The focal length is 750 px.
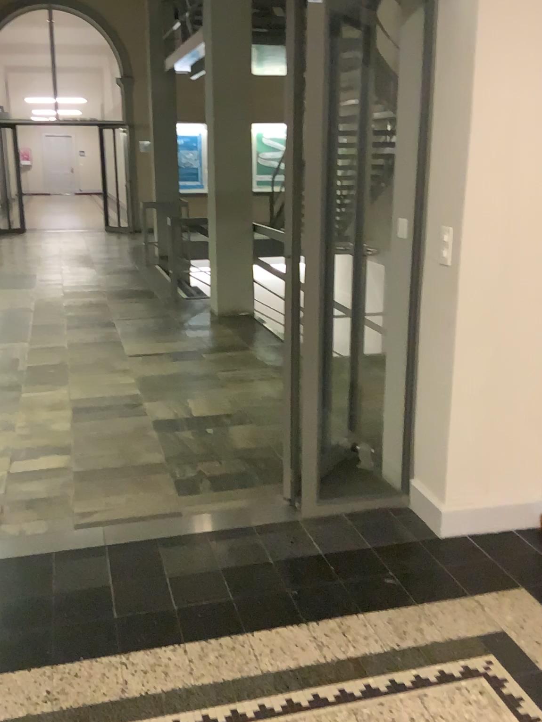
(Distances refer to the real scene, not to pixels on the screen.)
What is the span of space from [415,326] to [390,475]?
0.74 metres

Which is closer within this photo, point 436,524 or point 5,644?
point 5,644

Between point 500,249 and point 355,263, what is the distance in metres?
0.78

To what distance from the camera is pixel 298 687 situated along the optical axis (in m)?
2.18

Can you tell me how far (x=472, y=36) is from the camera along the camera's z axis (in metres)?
2.60

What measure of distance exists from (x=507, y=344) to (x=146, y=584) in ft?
5.30

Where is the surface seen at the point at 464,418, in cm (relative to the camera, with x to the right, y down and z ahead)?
(75, 22, 294)

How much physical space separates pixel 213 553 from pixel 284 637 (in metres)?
0.59

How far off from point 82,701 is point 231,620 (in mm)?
556

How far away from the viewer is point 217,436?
162 inches

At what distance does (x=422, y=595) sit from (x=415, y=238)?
149 cm

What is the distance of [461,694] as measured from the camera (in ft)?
7.07

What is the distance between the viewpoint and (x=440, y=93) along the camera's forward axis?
278 centimetres

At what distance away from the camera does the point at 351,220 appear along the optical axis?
336 cm

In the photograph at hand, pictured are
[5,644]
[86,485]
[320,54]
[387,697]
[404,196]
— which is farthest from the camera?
[86,485]

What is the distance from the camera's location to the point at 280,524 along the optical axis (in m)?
3.12

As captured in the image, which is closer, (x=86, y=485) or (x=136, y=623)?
(x=136, y=623)

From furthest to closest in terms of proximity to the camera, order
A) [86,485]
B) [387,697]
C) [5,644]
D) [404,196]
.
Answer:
1. [86,485]
2. [404,196]
3. [5,644]
4. [387,697]

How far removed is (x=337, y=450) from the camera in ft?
12.1

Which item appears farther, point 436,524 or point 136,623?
point 436,524

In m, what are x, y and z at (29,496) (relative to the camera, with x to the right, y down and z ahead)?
(-1.09, 0.61, 3.38)

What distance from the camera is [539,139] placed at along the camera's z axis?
107 inches

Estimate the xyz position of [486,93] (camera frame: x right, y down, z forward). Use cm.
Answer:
(75, -93, 262)
